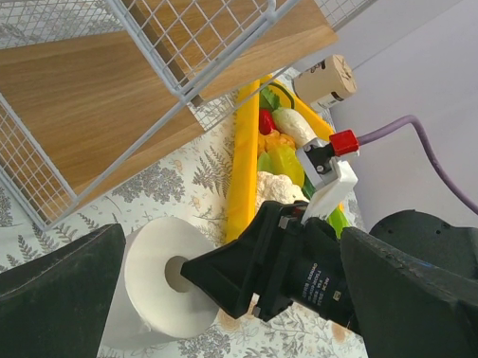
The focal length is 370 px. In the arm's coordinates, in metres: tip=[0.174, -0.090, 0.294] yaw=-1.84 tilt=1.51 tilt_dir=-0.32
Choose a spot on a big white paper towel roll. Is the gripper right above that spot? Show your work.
Big white paper towel roll: at (158, 309)
Where the gripper would land: (7, 341)
Gap right in the image ≈ 0.082 m
Gap up in the image ≈ 0.026 m
Image right, in the arm's axes = (cos(yaw), sin(yaw)) = (cos(-1.84), sin(-1.84)) = (-0.266, -0.964)
Image up, in the arm's axes = (-sin(yaw), cos(yaw)) = (0.964, -0.266)
Move = gap right × image right + gap up × image up = 0.082 × (-0.266, -0.964) + 0.026 × (0.964, -0.266) = (0.003, -0.086) m
New position = tip + move = (0.174, -0.090) + (0.003, -0.086) = (0.177, -0.176) m
Distance to move = √(0.003² + (-0.086)²) = 0.086 m
Lined up (within 0.02 m)? 0.086 ≥ 0.02, so no
